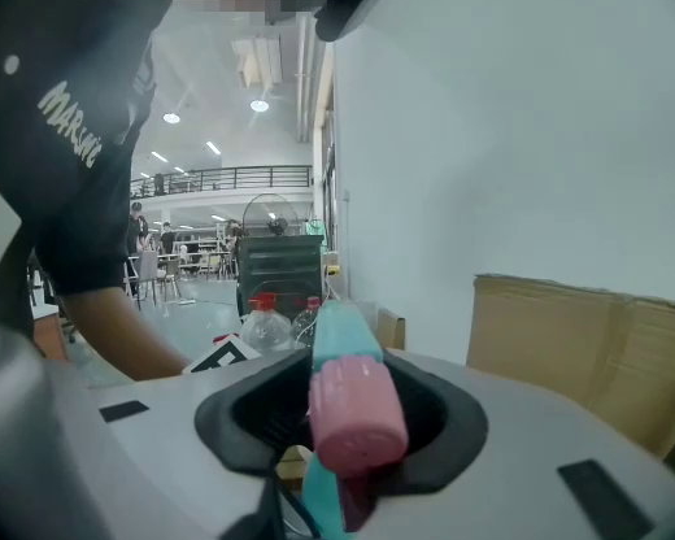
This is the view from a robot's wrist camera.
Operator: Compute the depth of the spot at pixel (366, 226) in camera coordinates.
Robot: 1112 mm
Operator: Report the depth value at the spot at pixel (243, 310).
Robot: 1074 mm
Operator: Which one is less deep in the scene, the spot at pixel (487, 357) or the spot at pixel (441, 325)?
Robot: The spot at pixel (487, 357)
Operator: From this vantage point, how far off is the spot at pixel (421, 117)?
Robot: 476 mm
